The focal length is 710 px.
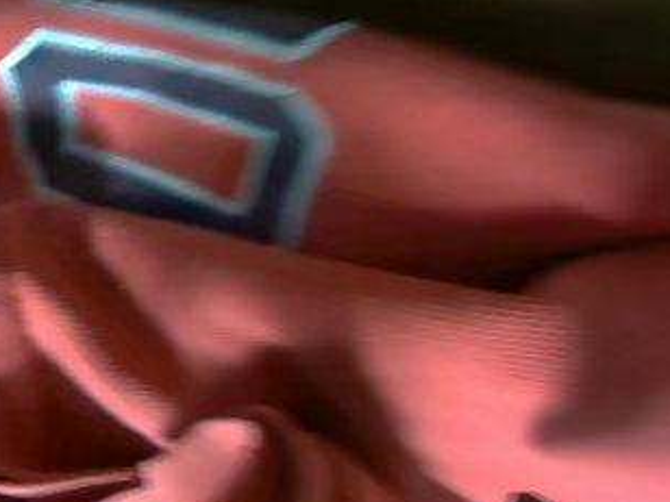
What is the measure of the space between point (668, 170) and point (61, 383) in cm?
9.2

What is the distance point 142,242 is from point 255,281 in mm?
18

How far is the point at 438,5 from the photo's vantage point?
103 millimetres

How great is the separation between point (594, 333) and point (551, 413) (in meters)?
0.014

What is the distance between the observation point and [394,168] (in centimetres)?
10.4

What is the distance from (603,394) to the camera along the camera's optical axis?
0.107 metres

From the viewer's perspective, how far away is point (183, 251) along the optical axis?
104mm

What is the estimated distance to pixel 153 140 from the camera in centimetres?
10.9

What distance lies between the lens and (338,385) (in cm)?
11.2

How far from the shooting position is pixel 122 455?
0.111 metres

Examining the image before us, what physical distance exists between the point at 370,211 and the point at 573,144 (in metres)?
0.029

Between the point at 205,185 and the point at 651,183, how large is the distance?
64 mm

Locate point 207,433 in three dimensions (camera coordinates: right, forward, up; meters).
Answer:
(-0.020, 0.105, -0.028)

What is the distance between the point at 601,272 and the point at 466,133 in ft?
0.094

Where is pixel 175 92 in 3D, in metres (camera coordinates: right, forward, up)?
(-0.024, 0.105, 0.024)

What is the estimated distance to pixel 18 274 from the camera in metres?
0.097

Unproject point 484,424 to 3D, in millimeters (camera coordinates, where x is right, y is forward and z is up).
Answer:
(23, 113, -28)

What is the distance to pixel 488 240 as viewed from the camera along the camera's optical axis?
108 millimetres
